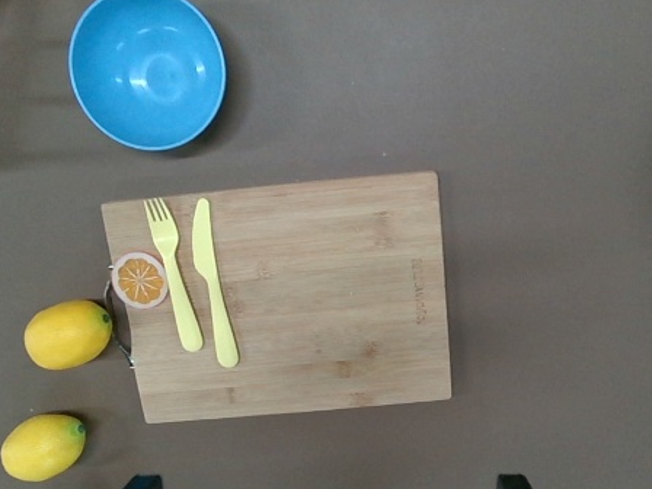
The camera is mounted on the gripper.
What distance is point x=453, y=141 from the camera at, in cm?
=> 54.4 centimetres.
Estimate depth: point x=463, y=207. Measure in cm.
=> 55.4 centimetres.
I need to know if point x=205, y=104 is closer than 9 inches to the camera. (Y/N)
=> N.
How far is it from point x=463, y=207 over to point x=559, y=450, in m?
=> 0.292 metres.
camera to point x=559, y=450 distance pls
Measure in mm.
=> 591 millimetres.
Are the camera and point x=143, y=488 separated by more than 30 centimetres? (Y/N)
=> N.
